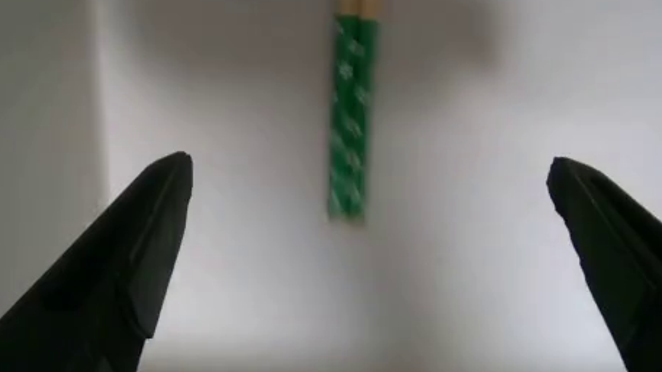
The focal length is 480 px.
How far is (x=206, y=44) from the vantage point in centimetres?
16.4

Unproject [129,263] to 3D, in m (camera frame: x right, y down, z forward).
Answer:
(-0.035, 0.014, 0.084)

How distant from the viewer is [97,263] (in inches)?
3.27

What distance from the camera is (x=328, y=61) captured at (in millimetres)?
167

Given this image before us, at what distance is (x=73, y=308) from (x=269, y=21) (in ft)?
0.378

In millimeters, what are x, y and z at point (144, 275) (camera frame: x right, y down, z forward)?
(-34, 16, 88)

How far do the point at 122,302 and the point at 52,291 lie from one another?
1.1 centimetres

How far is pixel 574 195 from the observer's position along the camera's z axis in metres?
0.109

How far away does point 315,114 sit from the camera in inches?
6.87

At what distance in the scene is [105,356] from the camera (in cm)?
7.5

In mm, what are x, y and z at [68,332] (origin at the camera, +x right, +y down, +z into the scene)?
(-38, 21, 70)

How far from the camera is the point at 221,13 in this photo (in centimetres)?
16.0

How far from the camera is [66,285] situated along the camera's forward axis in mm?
78

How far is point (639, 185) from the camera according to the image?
176mm
